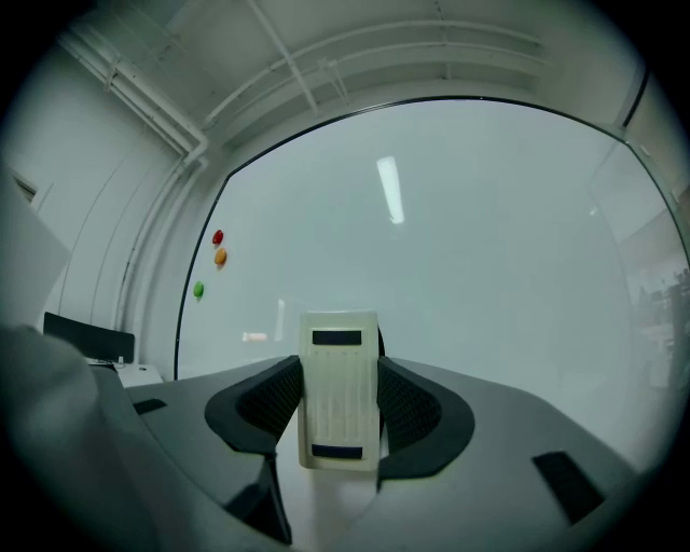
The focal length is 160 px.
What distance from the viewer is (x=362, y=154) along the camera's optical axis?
190 mm

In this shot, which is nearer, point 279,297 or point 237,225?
point 279,297

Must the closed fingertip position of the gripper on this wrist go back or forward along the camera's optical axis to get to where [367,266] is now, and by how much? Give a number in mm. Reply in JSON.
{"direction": "forward", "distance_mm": 34}

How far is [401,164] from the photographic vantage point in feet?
0.531

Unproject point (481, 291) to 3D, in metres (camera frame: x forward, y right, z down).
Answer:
(0.100, 0.103, 0.011)

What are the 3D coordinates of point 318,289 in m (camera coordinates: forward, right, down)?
(0.151, -0.023, 0.012)

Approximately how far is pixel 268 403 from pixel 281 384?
0.52 inches

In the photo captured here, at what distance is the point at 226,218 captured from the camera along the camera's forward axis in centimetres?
28.0

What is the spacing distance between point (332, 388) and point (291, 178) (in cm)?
27.8

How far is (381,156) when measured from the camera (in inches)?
6.97

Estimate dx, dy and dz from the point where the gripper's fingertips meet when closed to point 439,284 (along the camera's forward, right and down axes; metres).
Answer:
(0.008, 0.080, -0.047)

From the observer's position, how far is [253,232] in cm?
22.1

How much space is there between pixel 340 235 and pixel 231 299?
172 mm

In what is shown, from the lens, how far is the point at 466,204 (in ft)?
0.401

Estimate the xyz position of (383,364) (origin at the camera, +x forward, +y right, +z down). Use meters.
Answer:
(0.087, 0.023, 0.051)

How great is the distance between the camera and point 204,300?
9.05 inches

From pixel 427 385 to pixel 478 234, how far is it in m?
0.125

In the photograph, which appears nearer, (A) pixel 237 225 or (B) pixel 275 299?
(B) pixel 275 299

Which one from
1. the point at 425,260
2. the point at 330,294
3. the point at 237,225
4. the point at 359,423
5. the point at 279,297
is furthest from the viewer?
the point at 237,225

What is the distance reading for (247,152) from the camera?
54.50 inches

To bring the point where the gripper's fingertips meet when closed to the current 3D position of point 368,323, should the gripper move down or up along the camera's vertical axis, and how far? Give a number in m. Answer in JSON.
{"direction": "up", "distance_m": 0.023}

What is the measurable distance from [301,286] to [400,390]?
0.124 metres

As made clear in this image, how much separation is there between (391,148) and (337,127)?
0.483 feet

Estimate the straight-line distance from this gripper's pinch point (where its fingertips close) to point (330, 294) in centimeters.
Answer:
5.3

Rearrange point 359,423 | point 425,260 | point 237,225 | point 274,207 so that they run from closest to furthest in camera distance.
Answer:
point 359,423 < point 425,260 < point 274,207 < point 237,225

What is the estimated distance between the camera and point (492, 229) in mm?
108

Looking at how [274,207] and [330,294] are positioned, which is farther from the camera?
[274,207]
